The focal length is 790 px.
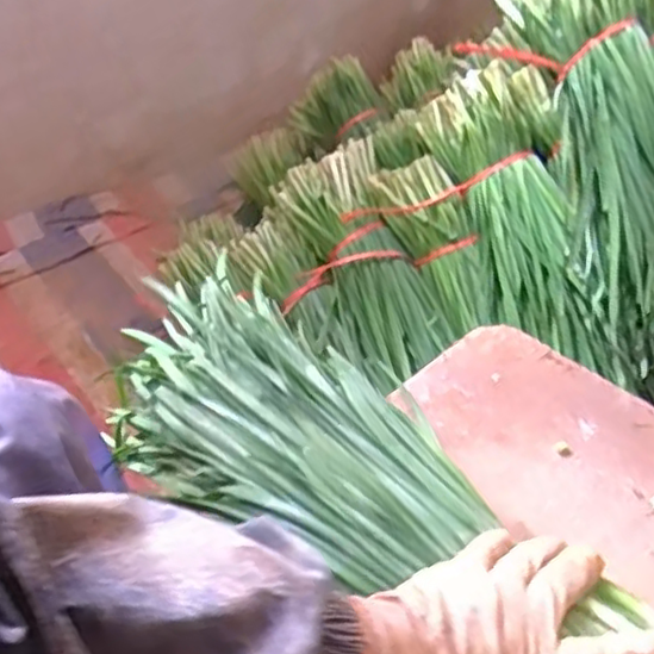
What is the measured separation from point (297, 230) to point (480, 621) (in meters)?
0.741

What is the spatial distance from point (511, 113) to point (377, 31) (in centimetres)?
86.7

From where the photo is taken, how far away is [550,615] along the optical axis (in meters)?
0.392

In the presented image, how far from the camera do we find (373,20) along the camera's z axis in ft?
5.630

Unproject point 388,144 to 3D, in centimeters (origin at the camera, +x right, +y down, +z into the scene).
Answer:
(8.1, -24.3, 108.6)

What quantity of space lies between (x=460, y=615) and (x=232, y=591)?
0.403 feet

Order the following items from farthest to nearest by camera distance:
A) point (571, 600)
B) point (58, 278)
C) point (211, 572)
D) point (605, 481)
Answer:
point (58, 278) > point (605, 481) > point (571, 600) > point (211, 572)

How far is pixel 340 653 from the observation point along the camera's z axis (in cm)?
32.4

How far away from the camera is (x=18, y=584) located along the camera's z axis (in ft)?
0.869

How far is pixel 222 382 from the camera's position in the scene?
0.584m

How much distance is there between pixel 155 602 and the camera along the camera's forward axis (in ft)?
0.958

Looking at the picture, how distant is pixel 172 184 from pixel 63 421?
108.0 cm

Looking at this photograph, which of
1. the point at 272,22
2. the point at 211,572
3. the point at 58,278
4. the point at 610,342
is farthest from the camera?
the point at 272,22

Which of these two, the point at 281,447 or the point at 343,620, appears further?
the point at 281,447

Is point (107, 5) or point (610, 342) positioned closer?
point (610, 342)

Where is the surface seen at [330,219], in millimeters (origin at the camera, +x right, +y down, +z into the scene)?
(3, -135, 1019)

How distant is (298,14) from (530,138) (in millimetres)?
773

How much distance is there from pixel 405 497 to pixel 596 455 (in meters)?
0.198

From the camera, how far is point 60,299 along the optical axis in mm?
1256

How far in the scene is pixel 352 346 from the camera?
1.004 m

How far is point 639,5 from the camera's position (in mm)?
968

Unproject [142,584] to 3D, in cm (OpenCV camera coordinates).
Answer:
(-7.2, 10.1, 29.6)

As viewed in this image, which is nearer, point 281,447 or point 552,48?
point 281,447
